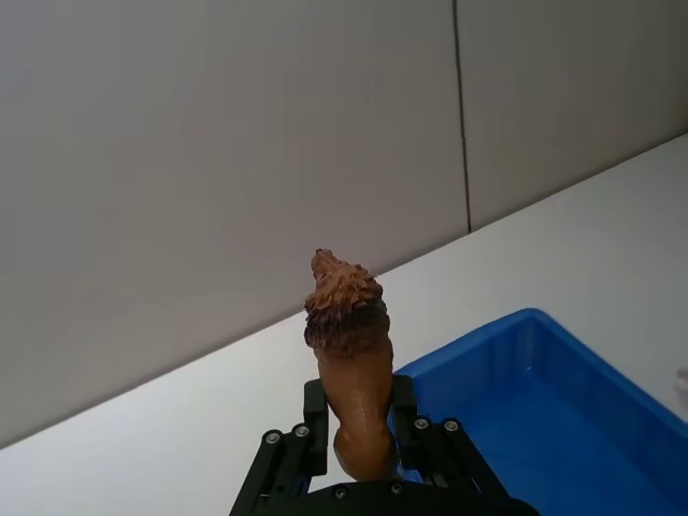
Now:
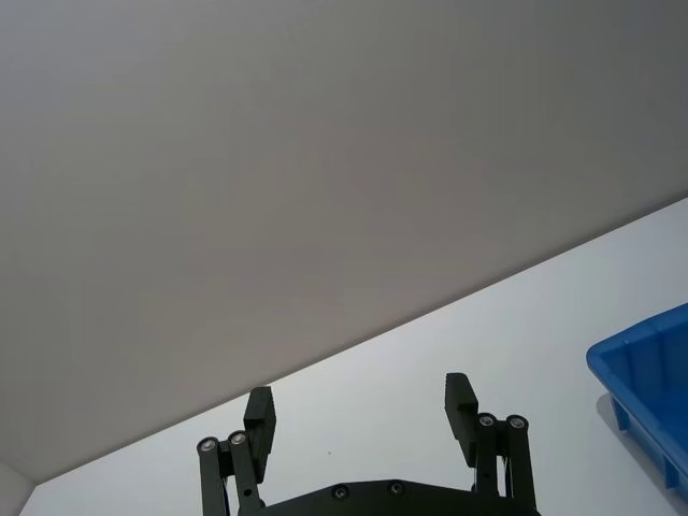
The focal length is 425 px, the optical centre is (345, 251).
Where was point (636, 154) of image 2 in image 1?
[421, 199]
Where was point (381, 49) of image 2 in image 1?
[170, 71]
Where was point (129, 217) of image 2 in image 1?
out of view
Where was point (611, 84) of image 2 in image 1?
[400, 136]
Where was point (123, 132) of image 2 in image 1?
out of view
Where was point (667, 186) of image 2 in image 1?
[444, 228]
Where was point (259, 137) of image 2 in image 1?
[8, 150]
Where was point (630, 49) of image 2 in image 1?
[415, 109]
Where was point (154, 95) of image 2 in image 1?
out of view
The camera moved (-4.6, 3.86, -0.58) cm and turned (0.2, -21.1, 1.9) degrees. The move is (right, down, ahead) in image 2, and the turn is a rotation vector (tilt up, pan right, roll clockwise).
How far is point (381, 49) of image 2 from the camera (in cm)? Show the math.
Same point in image 1: (170, 71)
Lens distortion: small
With the camera's turn undone = (170, 71) rotated by (-0.2, 21.1, -1.9) degrees = (330, 90)
Disparity in x = 330 - 381 = -51 px
Pixels from centre = 330 - 345 = -15 px
Depth = (focal length * move right - pixels from centre * move ahead) / disparity = (425 * (-4.6) - (-15) * (-0.58)) / (-51) = (-1955 - 8.7) / (-51) = -1963.7 / (-51) = 38.5 cm
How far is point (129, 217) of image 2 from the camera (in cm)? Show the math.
Same point in image 1: out of view, so can't triangulate
Depth ≈ 41.5 cm
